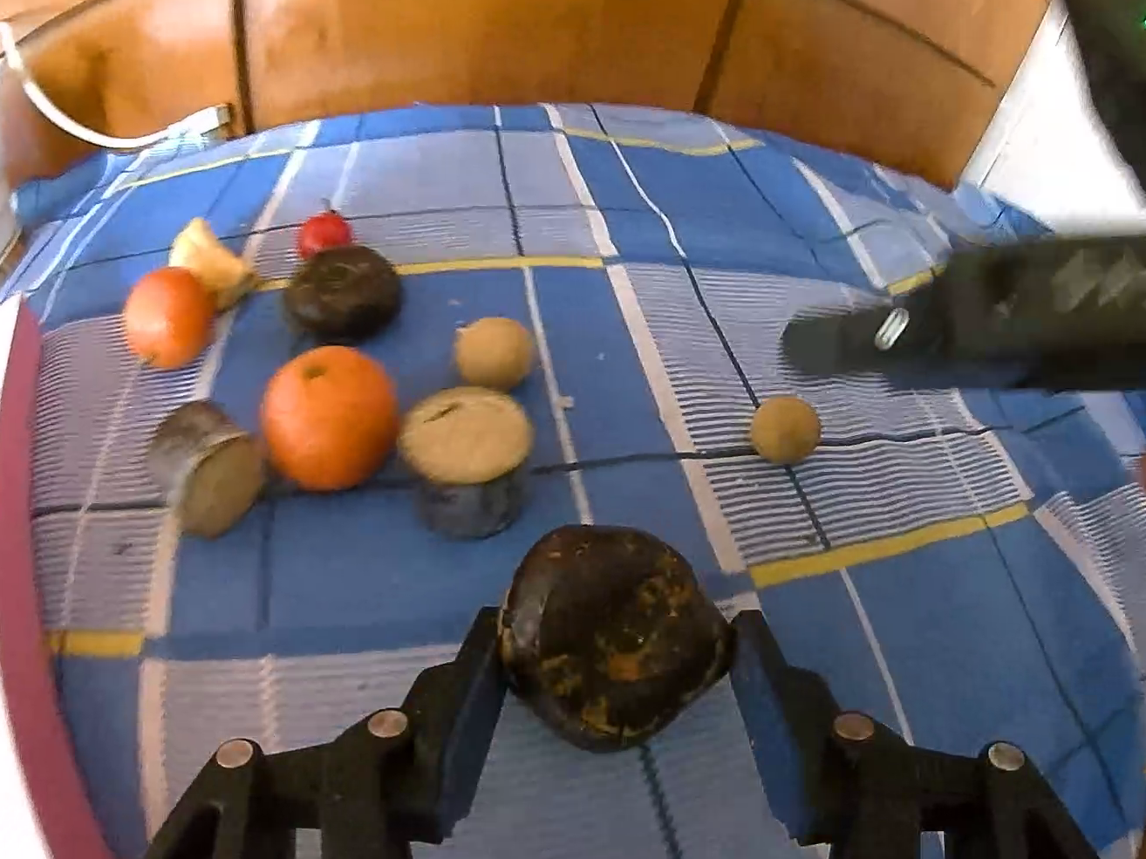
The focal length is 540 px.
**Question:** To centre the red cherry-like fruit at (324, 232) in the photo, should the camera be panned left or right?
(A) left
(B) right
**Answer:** (A)

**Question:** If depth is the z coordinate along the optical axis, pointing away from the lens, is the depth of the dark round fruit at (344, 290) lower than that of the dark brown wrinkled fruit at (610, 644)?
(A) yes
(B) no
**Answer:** (B)

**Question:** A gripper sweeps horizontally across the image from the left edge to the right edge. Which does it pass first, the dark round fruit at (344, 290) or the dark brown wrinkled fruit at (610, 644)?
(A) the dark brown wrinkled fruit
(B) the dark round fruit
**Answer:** (B)

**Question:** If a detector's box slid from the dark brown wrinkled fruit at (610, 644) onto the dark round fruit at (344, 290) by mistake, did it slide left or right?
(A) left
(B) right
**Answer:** (A)

